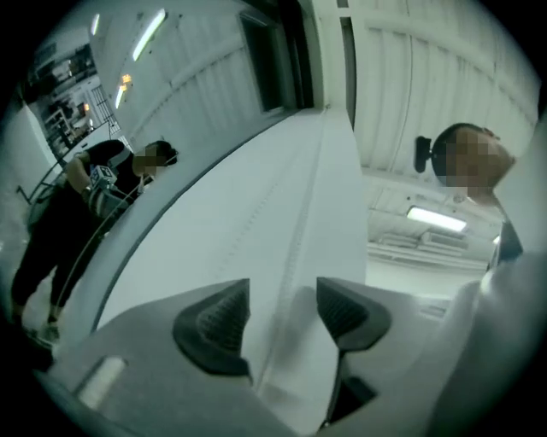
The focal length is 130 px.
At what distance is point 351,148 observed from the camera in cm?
26.8

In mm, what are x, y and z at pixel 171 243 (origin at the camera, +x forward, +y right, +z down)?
(161, -161, 42)

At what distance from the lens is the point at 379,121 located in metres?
0.910

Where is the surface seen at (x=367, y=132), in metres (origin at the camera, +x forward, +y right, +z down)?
(1.053, 0.957, -0.884)

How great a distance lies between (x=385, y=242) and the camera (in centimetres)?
184.8

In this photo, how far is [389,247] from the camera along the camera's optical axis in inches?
70.13

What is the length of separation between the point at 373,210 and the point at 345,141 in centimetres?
197.1

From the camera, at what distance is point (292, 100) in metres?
0.816

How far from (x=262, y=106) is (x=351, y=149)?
0.735 m

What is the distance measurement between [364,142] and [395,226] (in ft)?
5.207

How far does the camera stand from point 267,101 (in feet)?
2.296

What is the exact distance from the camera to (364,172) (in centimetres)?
128.3

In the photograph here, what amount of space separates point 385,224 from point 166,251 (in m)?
2.642

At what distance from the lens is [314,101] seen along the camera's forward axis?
2.531ft

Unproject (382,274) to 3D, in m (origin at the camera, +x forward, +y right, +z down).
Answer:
(1.921, 1.997, 1.115)

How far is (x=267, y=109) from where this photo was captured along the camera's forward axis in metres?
0.725
